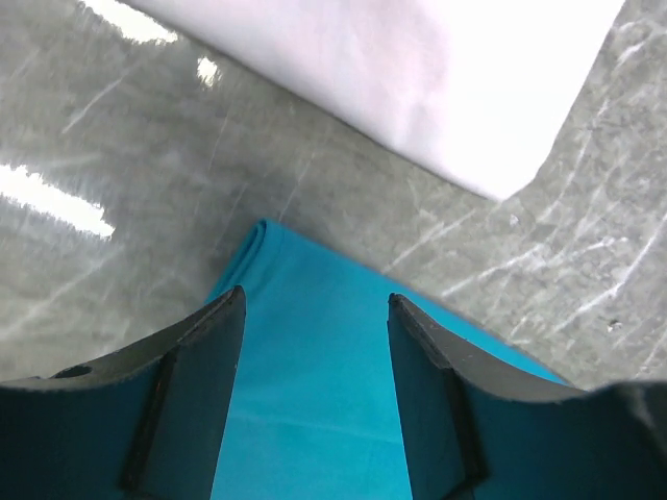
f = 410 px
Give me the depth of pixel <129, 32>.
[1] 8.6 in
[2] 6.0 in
2
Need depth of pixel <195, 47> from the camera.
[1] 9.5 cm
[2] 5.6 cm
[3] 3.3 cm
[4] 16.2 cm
4
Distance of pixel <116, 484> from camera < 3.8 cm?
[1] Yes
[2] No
2
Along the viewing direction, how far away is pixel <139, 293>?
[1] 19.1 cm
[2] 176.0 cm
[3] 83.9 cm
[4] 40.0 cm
1
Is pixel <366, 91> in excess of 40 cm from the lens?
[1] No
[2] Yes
1
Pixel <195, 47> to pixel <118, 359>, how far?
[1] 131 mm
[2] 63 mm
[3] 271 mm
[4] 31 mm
1
